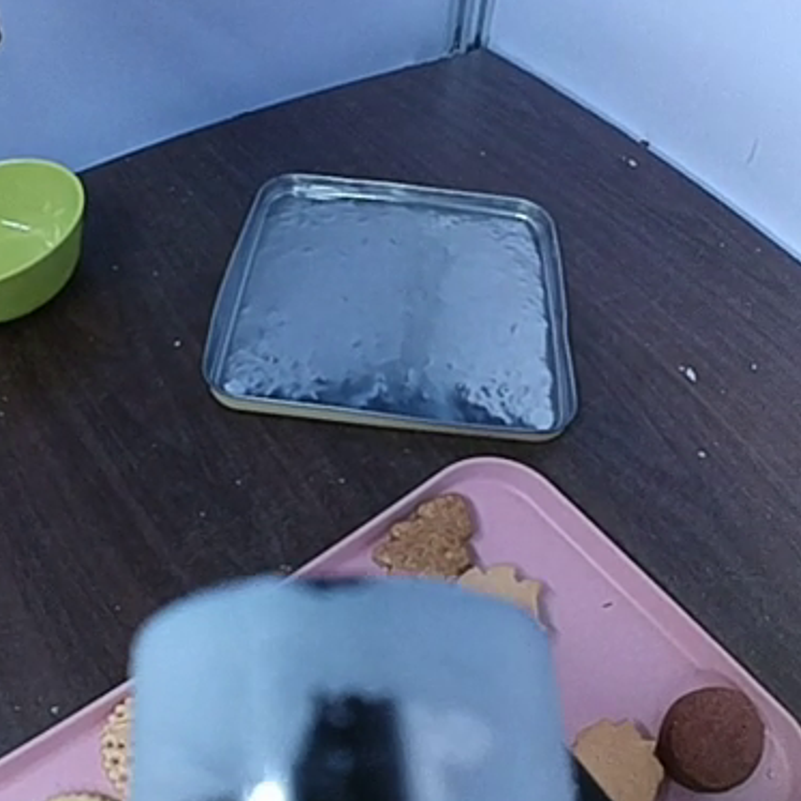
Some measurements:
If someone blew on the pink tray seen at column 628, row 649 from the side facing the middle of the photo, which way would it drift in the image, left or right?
Right.
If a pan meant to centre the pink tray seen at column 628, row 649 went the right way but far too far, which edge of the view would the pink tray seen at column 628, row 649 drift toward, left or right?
Left.
